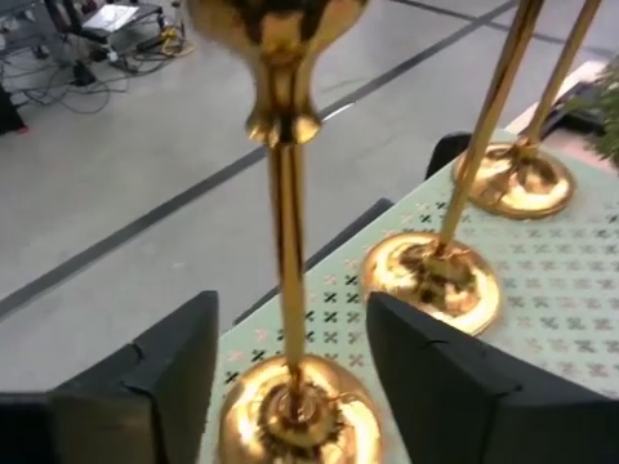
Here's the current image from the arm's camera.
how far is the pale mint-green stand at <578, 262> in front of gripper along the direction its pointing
0.106 meters or so.
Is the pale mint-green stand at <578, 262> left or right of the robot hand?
Hmm, right.
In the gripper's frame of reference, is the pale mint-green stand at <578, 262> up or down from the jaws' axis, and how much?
You'd move 0.033 meters down.
